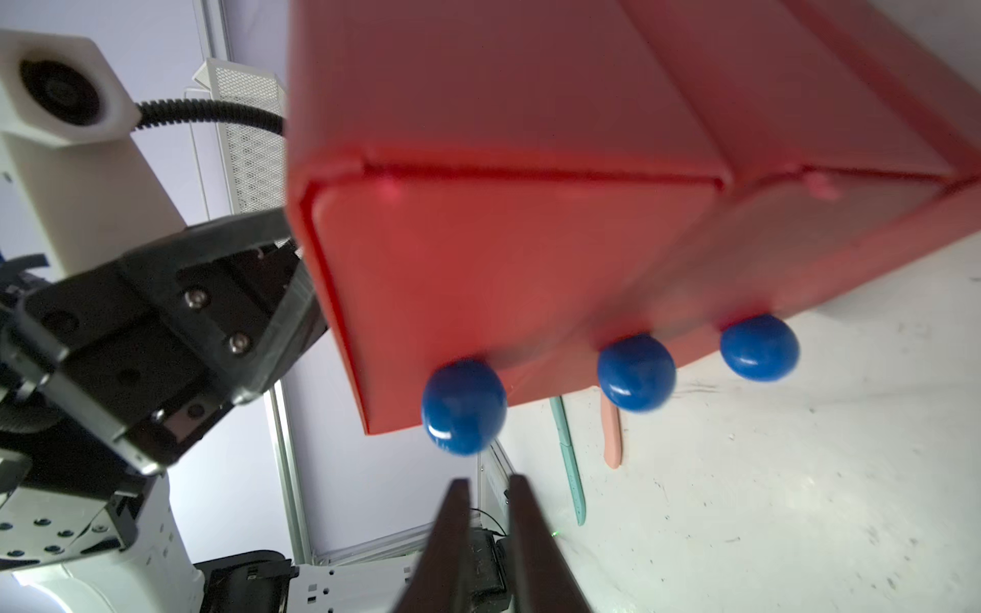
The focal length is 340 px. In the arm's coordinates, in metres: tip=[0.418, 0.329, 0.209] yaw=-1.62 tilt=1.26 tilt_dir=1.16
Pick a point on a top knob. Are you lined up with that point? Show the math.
Top knob: pixel (464, 406)
Going straight down, the gripper lands at: (884, 406)
Error right in the picture ≈ -0.022 m
Error up in the picture ≈ 0.016 m
Picture right, in the arm's axes = (cos(yaw), sin(yaw)) = (cos(-1.62), sin(-1.62)) = (-0.049, -0.999)
Picture up, in the arm's axes = (-sin(yaw), cos(yaw)) = (0.999, -0.049)
Move = error right · picture right + error up · picture up = -0.022 · (-0.049, -0.999) + 0.016 · (0.999, -0.049) = (0.017, 0.021) m
New position = tip + move = (0.418, 0.329) + (0.017, 0.021) = (0.435, 0.350) m
Distance to move = √(0.017² + 0.021²) = 0.027 m
Lined up (within 0.02 m)? 0.027 ≥ 0.02, so no
